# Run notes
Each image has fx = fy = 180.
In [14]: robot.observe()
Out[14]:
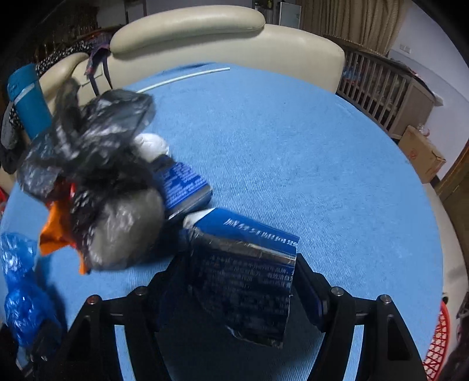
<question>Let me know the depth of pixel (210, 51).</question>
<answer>41.9 centimeters</answer>
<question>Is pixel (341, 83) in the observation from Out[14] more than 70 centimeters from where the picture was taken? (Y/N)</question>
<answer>Y</answer>
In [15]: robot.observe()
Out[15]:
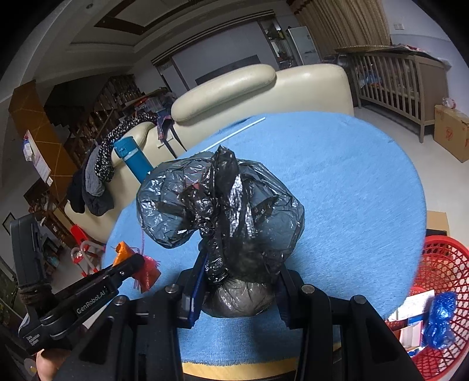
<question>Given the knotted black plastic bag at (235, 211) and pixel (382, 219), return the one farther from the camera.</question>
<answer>Pixel (382, 219)</answer>
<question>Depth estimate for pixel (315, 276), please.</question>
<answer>18.4 centimeters</answer>
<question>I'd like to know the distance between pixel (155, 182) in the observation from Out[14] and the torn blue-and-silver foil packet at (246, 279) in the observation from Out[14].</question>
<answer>6.8 centimeters</answer>
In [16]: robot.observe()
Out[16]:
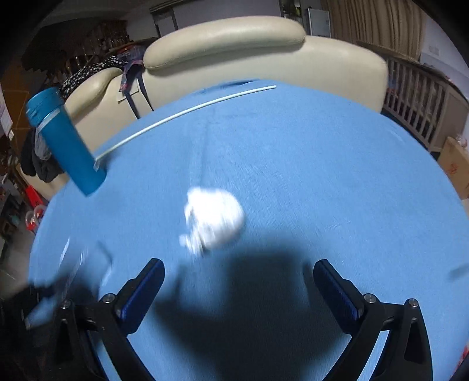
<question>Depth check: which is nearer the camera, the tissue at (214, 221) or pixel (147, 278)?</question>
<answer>Pixel (147, 278)</answer>
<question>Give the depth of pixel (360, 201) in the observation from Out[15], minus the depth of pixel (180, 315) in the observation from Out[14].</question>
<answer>12.4 centimeters</answer>
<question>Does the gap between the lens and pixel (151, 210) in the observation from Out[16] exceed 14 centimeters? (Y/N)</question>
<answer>Y</answer>
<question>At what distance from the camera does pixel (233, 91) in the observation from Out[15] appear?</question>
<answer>65.7 centimeters</answer>
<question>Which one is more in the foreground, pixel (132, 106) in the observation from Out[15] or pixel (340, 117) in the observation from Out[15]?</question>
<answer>Pixel (340, 117) in the observation from Out[15]</answer>
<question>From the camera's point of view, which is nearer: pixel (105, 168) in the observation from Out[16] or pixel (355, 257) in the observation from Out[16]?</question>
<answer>Pixel (355, 257) in the observation from Out[16]</answer>
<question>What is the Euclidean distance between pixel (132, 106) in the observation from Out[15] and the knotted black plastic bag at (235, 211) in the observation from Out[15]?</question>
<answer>381.5 centimeters</answer>
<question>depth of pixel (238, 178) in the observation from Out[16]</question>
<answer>20.9 centimeters</answer>
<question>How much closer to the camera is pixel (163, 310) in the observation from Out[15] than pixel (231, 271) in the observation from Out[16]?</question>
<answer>8.1 centimeters</answer>
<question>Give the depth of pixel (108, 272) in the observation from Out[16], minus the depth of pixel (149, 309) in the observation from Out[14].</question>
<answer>9.2 centimeters</answer>
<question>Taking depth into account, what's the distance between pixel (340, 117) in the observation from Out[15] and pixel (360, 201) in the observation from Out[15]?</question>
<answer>39.5 centimeters</answer>
